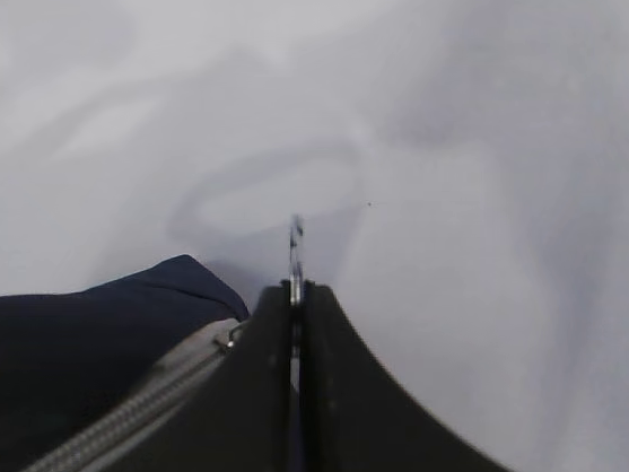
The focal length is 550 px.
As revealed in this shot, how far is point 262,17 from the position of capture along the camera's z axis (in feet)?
1.090

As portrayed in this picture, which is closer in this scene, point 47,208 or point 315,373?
point 315,373

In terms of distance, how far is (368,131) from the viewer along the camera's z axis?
30.3 cm

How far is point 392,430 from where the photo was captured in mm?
70

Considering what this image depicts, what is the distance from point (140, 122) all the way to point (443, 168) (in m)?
0.181

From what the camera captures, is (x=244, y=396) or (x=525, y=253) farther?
(x=525, y=253)

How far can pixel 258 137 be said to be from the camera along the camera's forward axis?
1.034 ft

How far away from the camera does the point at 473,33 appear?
0.993ft

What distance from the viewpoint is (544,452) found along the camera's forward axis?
9.90 inches

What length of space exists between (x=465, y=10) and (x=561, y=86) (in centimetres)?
6.8

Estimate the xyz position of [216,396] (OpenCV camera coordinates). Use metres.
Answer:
(-0.014, 0.022, 0.078)

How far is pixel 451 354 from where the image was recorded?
0.880 ft

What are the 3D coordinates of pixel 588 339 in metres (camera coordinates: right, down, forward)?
(0.124, 0.046, 0.259)

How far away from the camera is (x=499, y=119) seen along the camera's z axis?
0.949ft

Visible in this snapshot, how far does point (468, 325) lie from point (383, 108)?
12.3 centimetres

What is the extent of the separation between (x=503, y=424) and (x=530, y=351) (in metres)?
0.035

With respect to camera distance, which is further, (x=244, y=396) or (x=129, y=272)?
(x=129, y=272)

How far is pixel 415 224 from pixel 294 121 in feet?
0.298

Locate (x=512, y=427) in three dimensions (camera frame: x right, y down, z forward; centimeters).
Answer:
(8.8, 8.5, 25.6)

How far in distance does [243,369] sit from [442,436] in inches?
1.21

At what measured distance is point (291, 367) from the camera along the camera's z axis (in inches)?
3.78
